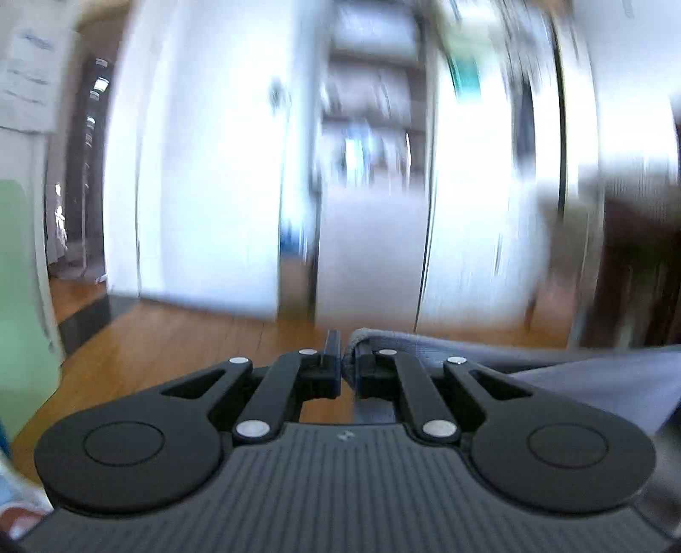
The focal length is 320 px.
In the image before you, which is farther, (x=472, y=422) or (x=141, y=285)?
(x=141, y=285)

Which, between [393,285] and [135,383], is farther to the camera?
[393,285]

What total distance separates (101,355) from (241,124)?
1.044 metres

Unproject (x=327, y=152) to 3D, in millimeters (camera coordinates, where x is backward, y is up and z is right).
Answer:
(-1248, 481, -93)

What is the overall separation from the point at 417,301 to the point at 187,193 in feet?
3.644

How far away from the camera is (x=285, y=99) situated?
3.680 ft

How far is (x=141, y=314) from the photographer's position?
1.182 metres

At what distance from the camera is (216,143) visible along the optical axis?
3.808 ft

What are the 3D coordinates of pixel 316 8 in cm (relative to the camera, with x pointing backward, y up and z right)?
(-104.9, 116.1, -14.8)

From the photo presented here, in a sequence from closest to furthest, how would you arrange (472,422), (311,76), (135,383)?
(472,422) < (135,383) < (311,76)

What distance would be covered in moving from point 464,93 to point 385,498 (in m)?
1.500

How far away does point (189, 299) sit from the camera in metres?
1.315

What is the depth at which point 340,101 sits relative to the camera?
1201mm

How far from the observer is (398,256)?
1266 millimetres

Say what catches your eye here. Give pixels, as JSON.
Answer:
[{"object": "grey knit garment", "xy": [426, 347]}]

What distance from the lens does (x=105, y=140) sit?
3.846 feet

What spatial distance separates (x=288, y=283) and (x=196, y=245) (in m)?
0.447

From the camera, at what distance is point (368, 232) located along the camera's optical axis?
1.221 meters
